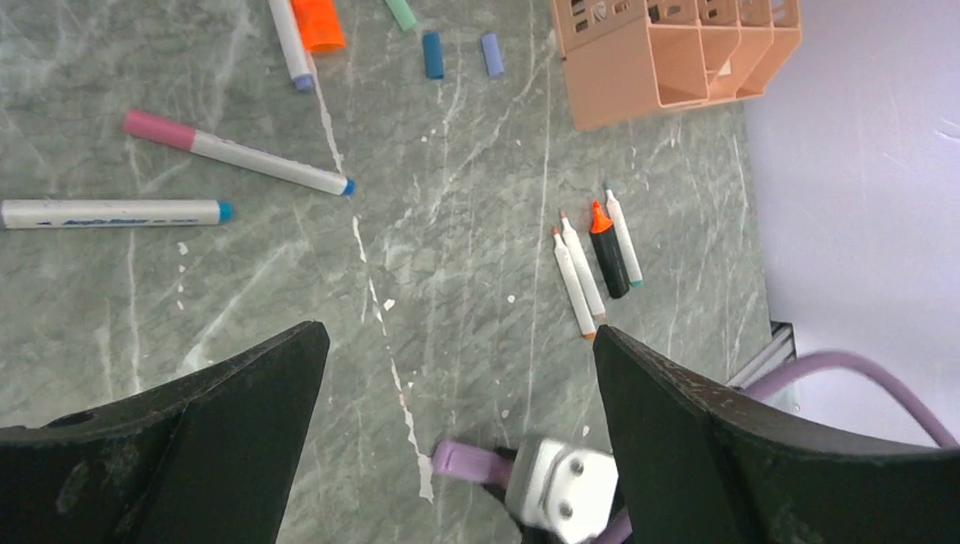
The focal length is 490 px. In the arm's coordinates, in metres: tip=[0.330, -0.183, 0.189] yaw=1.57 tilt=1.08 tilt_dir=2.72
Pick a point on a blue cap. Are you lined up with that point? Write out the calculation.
Blue cap: at (224, 204)
Spot straight below the gripper: (282, 314)
Offset right in the picture ≈ -0.036 m
Offset up in the picture ≈ 0.061 m
Picture right, in the arm's axes = (cos(yaw), sin(yaw)) = (cos(1.57), sin(1.57)) = (0.001, 1.000)
Picture up, in the arm's axes = (-sin(yaw), cos(yaw)) = (-1.000, 0.001)
Move = offset right × picture right + offset up × picture up = -0.036 × (0.001, 1.000) + 0.061 × (-1.000, 0.001) = (-0.061, -0.036) m
New position = tip + move = (0.330, -0.183) + (-0.061, -0.036) = (0.269, -0.219) m
Length of the move = √((-0.061)² + (-0.036)²) = 0.071 m
Lined up (within 0.02 m)? 0.071 ≥ 0.02, so no
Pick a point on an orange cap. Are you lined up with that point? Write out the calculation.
Orange cap: at (322, 44)
Spot straight below the gripper: (282, 314)
Offset right in the picture ≈ 0.013 m
Offset up in the picture ≈ 0.165 m
Picture right, in the arm's axes = (cos(yaw), sin(yaw)) = (cos(1.57), sin(1.57)) = (0.001, 1.000)
Picture up, in the arm's axes = (-sin(yaw), cos(yaw)) = (-1.000, 0.001)
Move = offset right × picture right + offset up × picture up = 0.013 × (0.001, 1.000) + 0.165 × (-1.000, 0.001) = (-0.165, 0.013) m
New position = tip + move = (0.330, -0.183) + (-0.165, 0.013) = (0.165, -0.170) m
Length of the move = √((-0.165)² + 0.013²) = 0.166 m
Lined up (within 0.02 m)? 0.166 ≥ 0.02, so no
